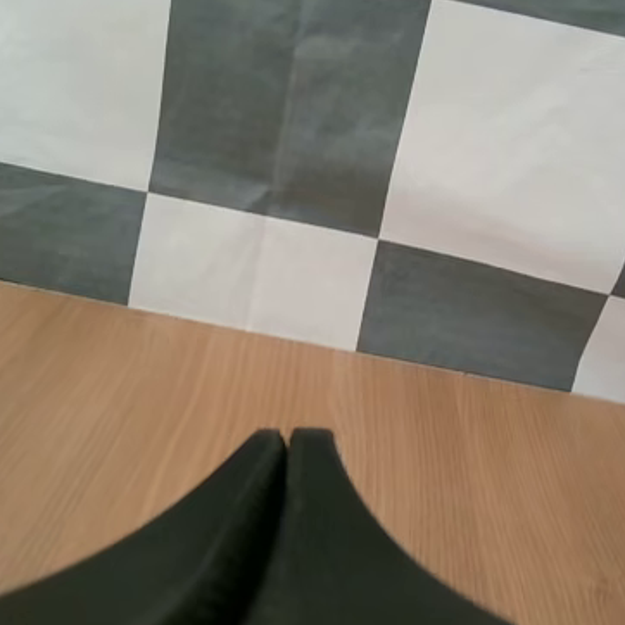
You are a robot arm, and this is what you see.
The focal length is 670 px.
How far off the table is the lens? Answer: 9.7 inches
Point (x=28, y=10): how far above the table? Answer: 6.6 inches
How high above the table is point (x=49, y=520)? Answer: 0.0 inches
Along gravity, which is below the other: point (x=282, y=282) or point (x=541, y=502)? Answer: Point (x=541, y=502)
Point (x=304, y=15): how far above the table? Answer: 8.0 inches
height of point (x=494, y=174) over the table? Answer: 5.4 inches
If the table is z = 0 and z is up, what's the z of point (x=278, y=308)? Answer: 0.6 inches
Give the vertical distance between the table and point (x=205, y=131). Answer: 4.7 inches
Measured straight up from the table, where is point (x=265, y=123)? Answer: 5.3 inches
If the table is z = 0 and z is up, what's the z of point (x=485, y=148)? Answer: 6.0 inches
